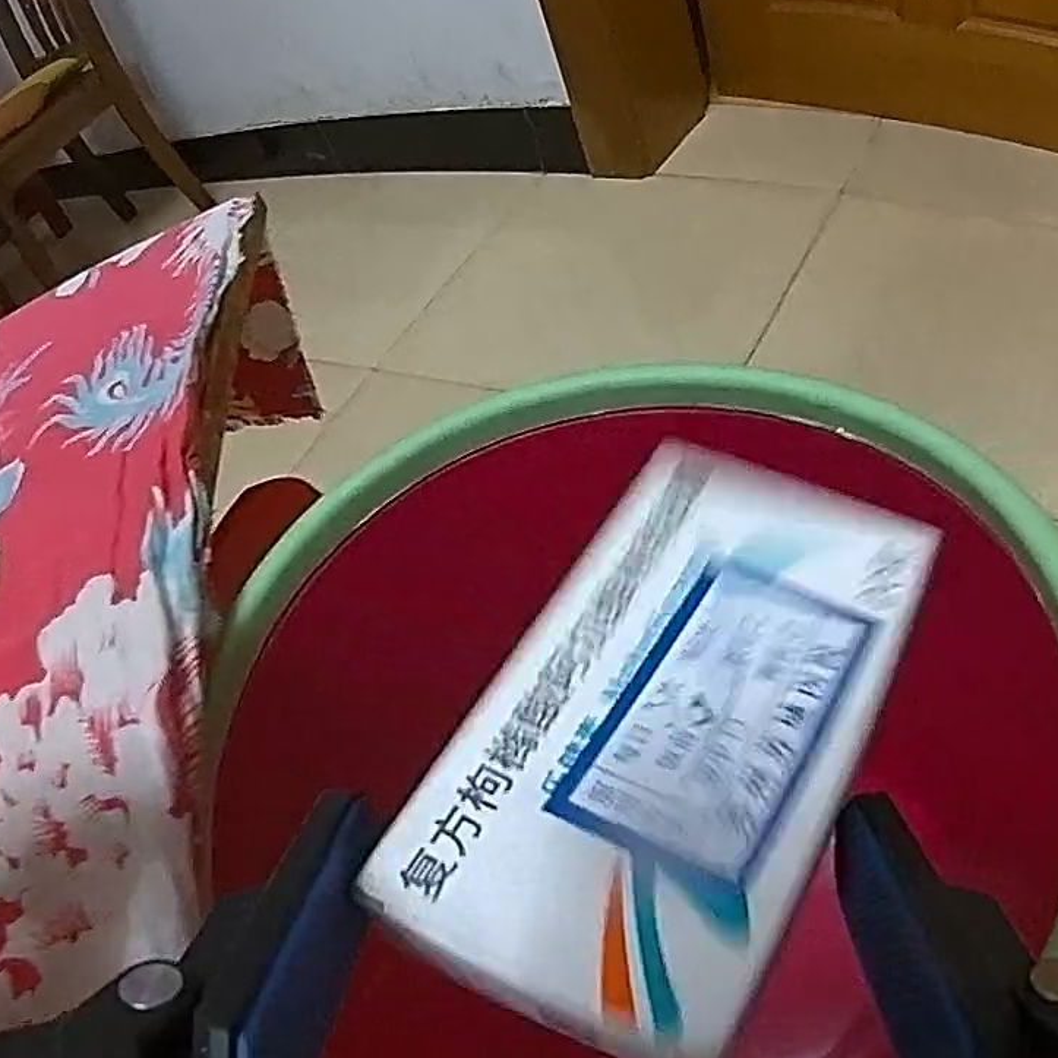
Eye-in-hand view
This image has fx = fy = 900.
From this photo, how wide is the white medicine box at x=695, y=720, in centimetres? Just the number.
4.6
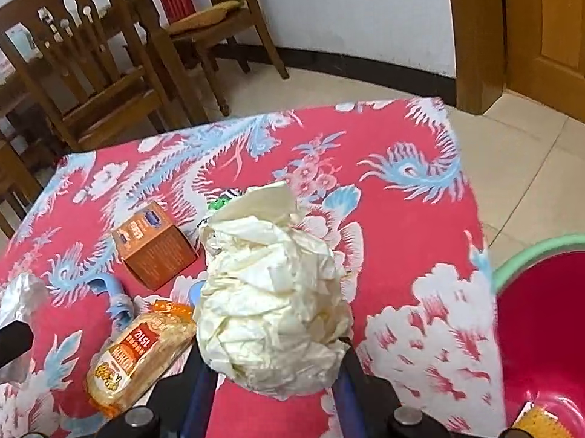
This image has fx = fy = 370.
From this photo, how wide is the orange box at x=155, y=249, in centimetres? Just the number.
5.0
